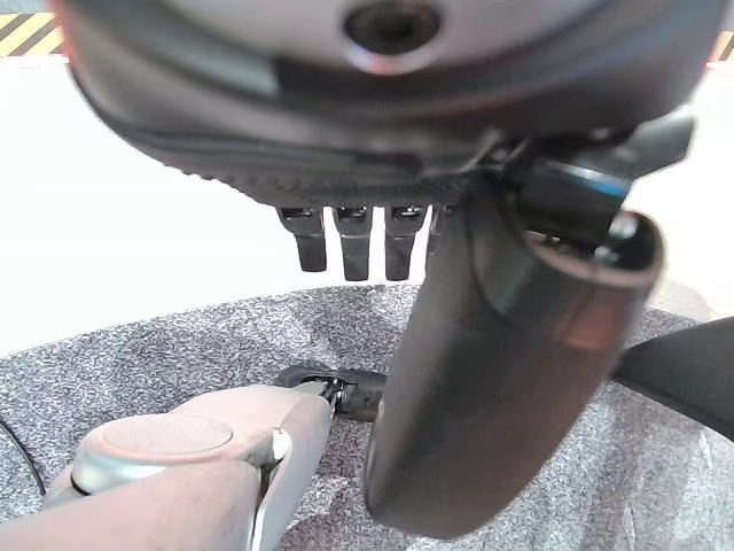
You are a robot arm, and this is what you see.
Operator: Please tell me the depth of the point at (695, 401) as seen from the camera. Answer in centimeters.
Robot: Maybe 39.5cm.
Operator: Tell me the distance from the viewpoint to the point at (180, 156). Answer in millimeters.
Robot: Somewhere near 60mm.
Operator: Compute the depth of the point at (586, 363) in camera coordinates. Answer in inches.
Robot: 2.1in.
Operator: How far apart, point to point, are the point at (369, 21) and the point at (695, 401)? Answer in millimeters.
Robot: Estimated: 523mm.
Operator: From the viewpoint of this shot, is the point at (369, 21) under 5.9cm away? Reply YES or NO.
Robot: YES
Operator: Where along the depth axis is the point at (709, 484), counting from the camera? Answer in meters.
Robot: Maybe 0.558m.
